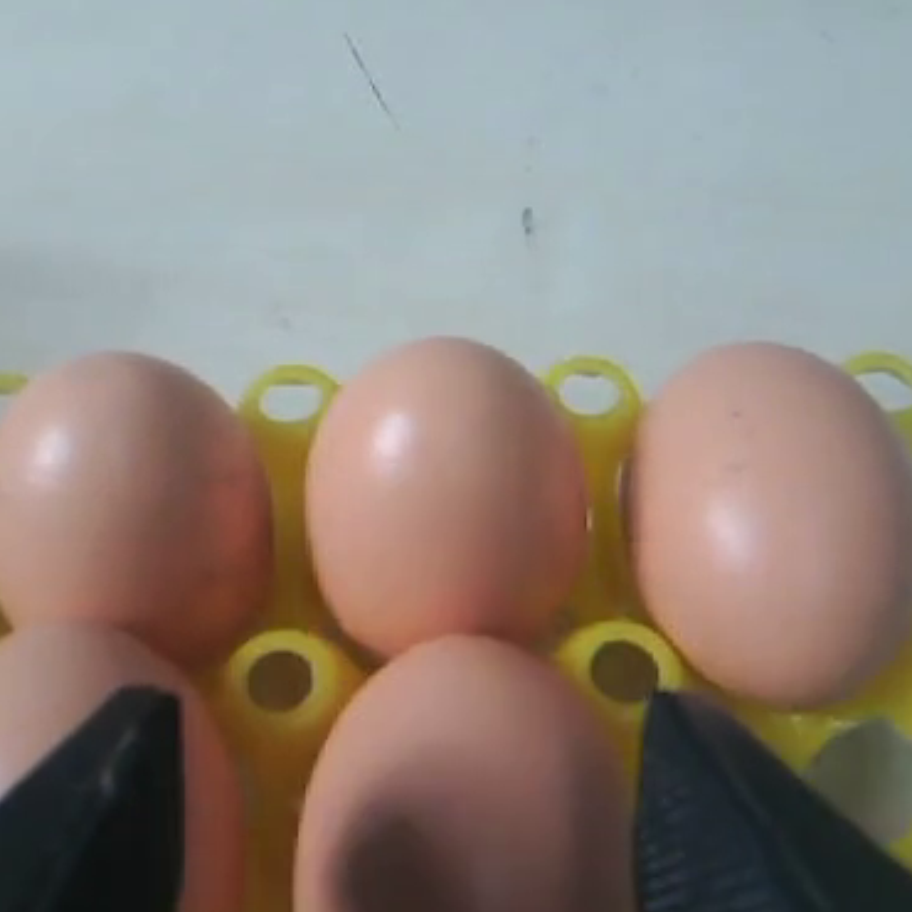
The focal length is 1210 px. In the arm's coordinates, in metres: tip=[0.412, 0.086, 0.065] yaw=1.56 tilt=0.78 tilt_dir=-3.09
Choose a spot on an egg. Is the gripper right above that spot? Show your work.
Egg: pixel (780, 521)
Going straight down, the gripper lands at: (422, 798)
Gap right in the image ≈ 0.046 m
Gap up in the image ≈ 0.035 m
Image right, in the arm's axes = (cos(yaw), sin(yaw)) = (cos(1.56), sin(1.56)) = (0.011, 1.000)
Image up, in the arm's axes = (-sin(yaw), cos(yaw)) = (-1.000, 0.011)
Move = gap right × image right + gap up × image up = 0.046 × (0.011, 1.000) + 0.035 × (-1.000, 0.011) = (-0.034, 0.046) m
New position = tip + move = (0.412, 0.086) + (-0.034, 0.046) = (0.378, 0.132) m
Length of the move = √((-0.034)² + 0.046²) = 0.057 m
Lined up (within 0.02 m)? 0.057 ≥ 0.02, so no
